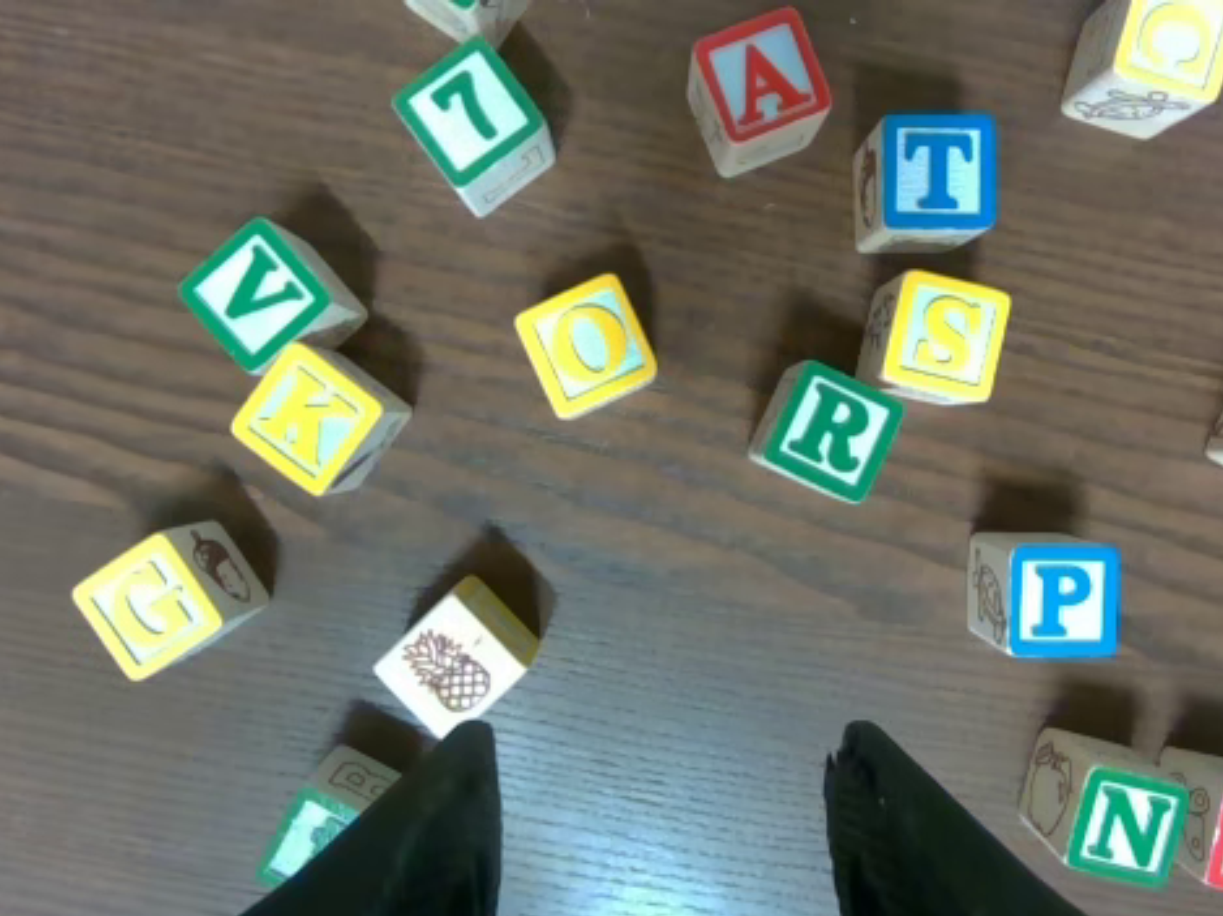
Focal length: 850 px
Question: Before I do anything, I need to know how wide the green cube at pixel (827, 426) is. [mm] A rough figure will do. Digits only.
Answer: 34

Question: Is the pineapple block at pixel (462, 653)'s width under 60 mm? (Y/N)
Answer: Y

